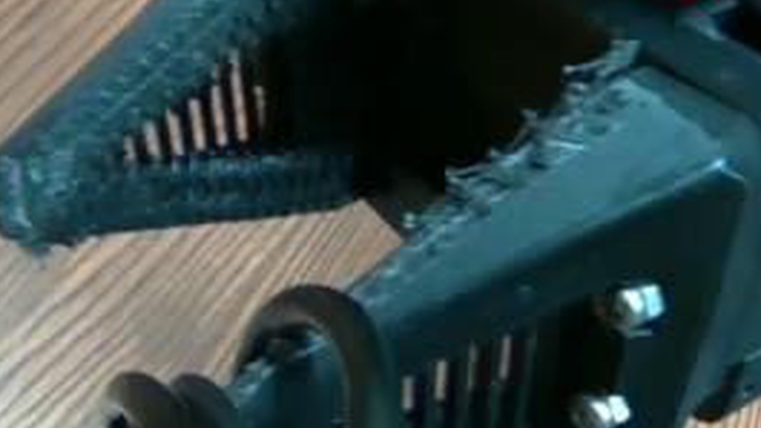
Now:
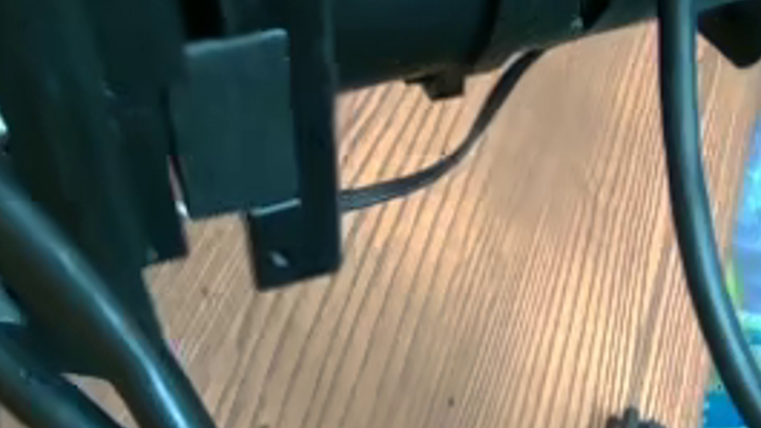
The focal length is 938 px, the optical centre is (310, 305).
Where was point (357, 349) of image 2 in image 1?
hidden
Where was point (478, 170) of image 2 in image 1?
hidden
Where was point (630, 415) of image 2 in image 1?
out of view
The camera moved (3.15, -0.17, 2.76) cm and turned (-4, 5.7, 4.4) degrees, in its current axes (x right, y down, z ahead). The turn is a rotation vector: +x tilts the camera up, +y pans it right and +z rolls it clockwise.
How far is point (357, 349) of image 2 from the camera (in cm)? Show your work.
Match in image 1: hidden, so can't triangulate
Estimated depth ≈ 46.3 cm
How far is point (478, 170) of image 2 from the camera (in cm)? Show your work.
Match in image 1: hidden, so can't triangulate
Estimated depth ≈ 54.7 cm
